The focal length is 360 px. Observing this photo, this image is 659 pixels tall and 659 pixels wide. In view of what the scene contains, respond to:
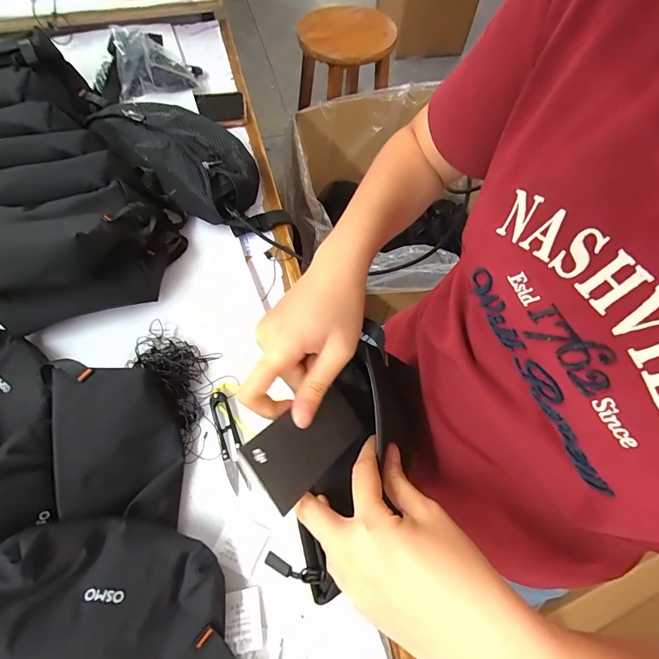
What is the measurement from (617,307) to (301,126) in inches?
34.67

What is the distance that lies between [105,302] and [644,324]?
46.9 centimetres

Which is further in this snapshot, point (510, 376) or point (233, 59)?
point (233, 59)

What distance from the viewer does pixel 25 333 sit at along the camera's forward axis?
403mm

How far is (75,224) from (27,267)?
8.1 cm

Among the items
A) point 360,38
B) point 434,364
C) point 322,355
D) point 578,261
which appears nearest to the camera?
point 578,261

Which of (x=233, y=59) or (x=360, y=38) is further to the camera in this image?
(x=360, y=38)

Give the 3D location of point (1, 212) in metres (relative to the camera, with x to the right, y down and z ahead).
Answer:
(-0.364, -0.130, 0.404)

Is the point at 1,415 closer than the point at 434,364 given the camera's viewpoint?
No

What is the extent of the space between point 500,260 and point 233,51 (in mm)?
702

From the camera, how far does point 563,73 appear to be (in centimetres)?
19.7

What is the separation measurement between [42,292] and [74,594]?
27.2 cm

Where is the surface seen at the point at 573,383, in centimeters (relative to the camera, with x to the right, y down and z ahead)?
(13.5, 3.0, 20.1)

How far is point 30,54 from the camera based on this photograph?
503mm

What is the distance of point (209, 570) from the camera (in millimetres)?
300

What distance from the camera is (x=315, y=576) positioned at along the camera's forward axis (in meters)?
0.26

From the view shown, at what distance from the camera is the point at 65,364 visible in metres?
0.35

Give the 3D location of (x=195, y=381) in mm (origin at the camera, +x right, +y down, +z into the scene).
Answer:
(-148, 57, 401)

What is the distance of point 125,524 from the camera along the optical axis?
303 millimetres

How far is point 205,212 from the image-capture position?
0.48 meters

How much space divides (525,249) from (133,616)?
0.38 meters

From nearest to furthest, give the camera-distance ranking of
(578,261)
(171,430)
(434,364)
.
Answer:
(578,261) → (434,364) → (171,430)

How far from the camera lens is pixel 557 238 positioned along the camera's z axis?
0.675 ft
